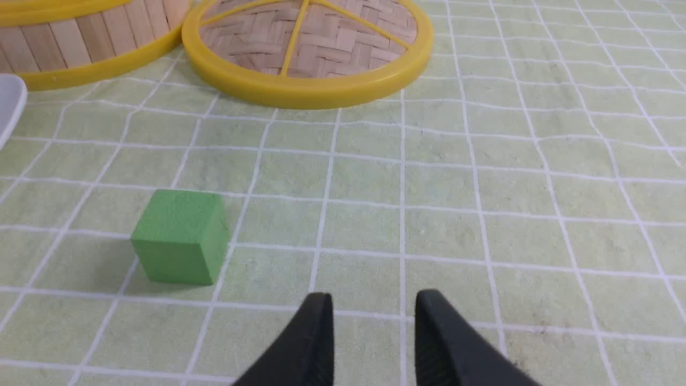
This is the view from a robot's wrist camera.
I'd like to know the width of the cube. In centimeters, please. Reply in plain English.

5 centimeters, roughly.

